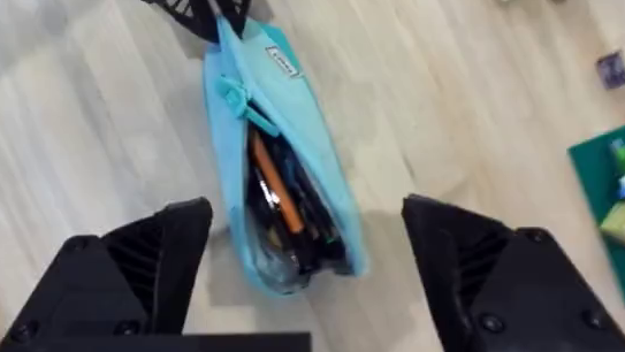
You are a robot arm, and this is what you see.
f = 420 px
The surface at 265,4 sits 39.2 cm from the camera.
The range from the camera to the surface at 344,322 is 38.2 cm.
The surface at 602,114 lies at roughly 41.1 cm from the camera.
